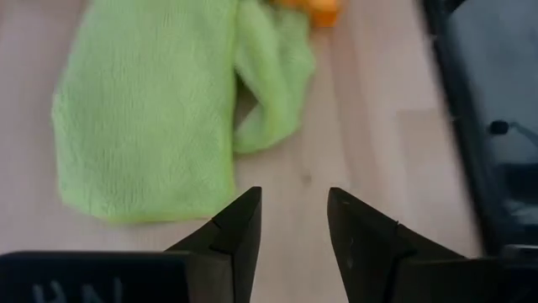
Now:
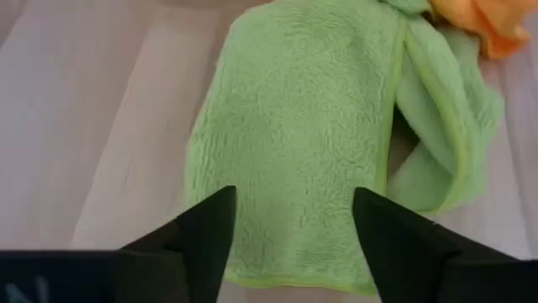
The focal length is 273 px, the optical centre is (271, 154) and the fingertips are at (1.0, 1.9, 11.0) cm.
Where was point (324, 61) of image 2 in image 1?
[174, 35]
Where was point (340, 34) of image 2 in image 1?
[185, 12]
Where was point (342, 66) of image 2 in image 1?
[189, 39]
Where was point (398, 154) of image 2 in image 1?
[244, 107]
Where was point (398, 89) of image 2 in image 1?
[235, 54]
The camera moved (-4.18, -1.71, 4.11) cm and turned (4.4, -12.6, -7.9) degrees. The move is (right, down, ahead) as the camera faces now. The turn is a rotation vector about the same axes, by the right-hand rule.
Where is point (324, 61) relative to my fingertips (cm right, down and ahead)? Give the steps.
Same point in image 1: (174, 35)
Lens distortion: small
Without the rotation = (174, 35) rotated by (-4.4, 12.6, 7.9) degrees = (254, 57)
Parallax in x = 254 - 324 = -70 px
Pixels from centre = 254 - 271 = -17 px
Depth = (focal length * move right - pixels from centre * move ahead) / parallax = (273 * (-4.18) - (-17) * 4.11) / (-70) = (-1141.14 - (-69.87)) / (-70) = -1071.27 / (-70) = 15.3 cm
Right of the camera = (x - centre x) * depth / focal length = (324 - 271) * 15.3 / 273 = 3.0 cm
Down from the camera = (y - centre y) * depth / focal length = (61 - 154) * 15.3 / 273 = -5.2 cm
From the fingertips = (right, down, depth) - fingertips = (3.0, -5.2, 15.3) - (1.0, 1.9, 11.0) = (2.0, -7.1, 4.3) cm
Would closing now pinch that exact spot? no
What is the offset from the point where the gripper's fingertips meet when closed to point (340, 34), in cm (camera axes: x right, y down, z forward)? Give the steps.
Same point in image 1: (185, 12)
Lens distortion: small
Without the rotation = (185, 12) rotated by (-4.4, 12.6, 7.9) degrees = (267, 36)
Parallax in x = 267 - 340 = -73 px
Pixels from centre = 267 - 271 = -4 px
Depth = (focal length * move right - pixels from centre * move ahead) / parallax = (273 * (-4.18) - (-4) * 4.11) / (-73) = (-1141.14 - (-16.44)) / (-73) = -1124.7 / (-73) = 15.4 cm
Right of the camera = (x - centre x) * depth / focal length = (340 - 271) * 15.4 / 273 = 3.9 cm
Down from the camera = (y - centre y) * depth / focal length = (34 - 154) * 15.4 / 273 = -6.8 cm
From the fingertips = (right, down, depth) - fingertips = (3.9, -6.8, 15.4) - (1.0, 1.9, 11.0) = (2.9, -8.7, 4.4) cm
Would closing now pinch that exact spot? no
